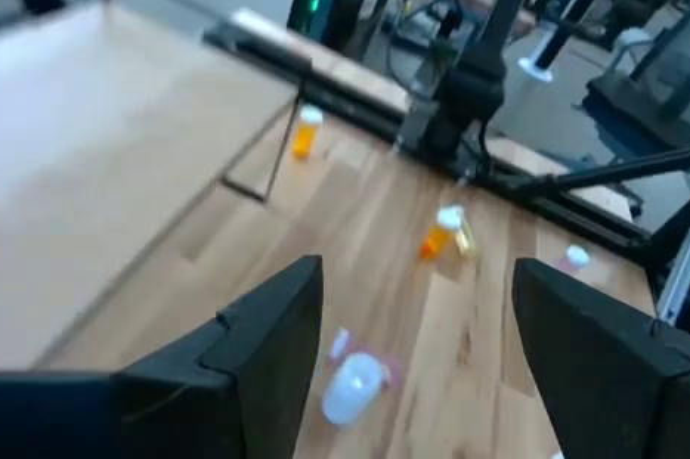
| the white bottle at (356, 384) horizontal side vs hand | left |
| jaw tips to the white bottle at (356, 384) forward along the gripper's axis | 0.188 m |
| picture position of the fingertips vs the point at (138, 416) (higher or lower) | higher |
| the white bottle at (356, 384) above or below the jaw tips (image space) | below |
